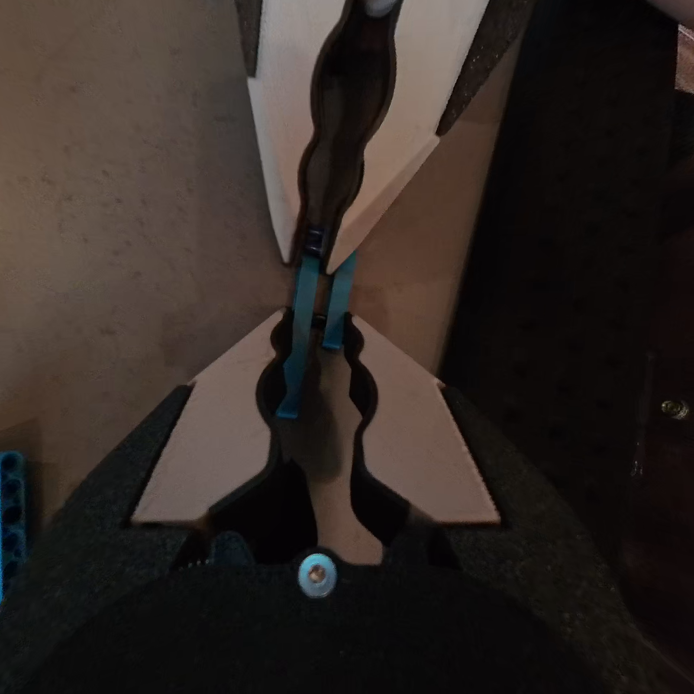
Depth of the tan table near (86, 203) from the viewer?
~5.3 in

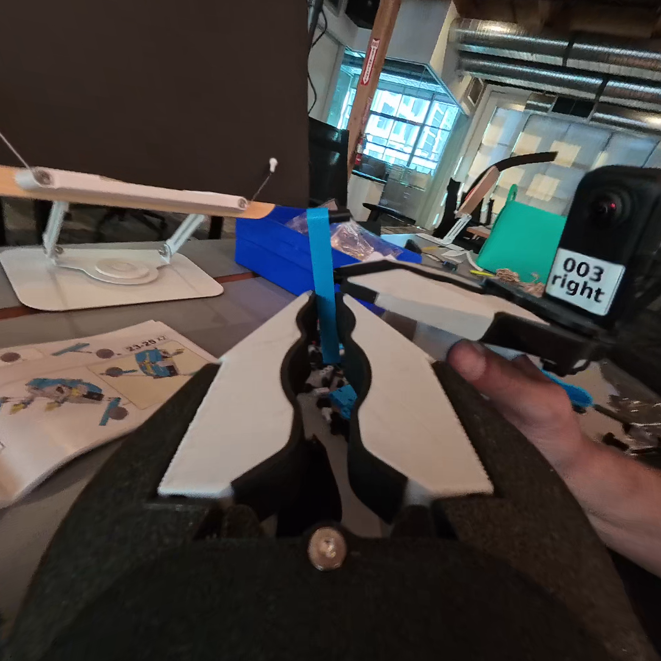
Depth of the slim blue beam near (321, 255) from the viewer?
~5.2 in

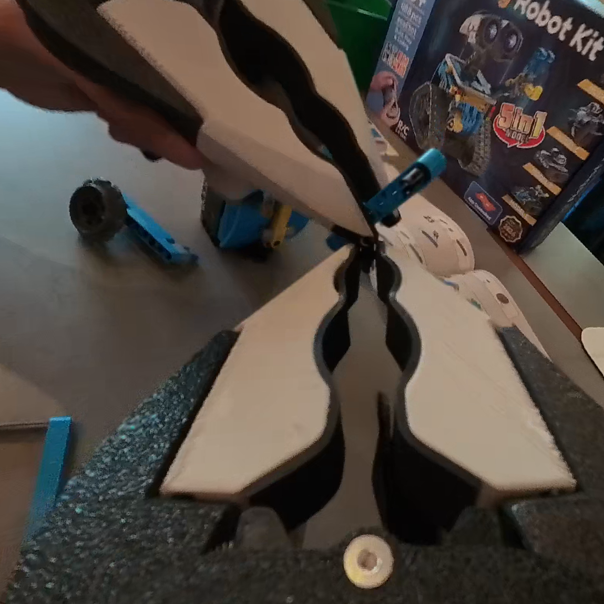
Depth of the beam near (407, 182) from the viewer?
~4.8 in

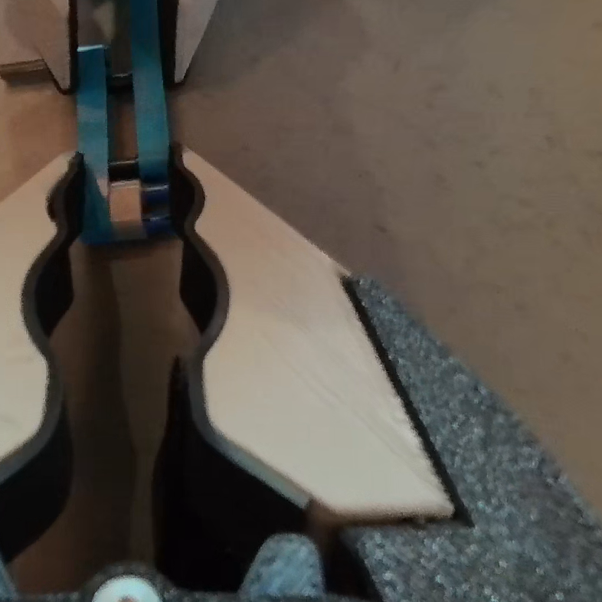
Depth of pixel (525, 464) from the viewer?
~3.1 in

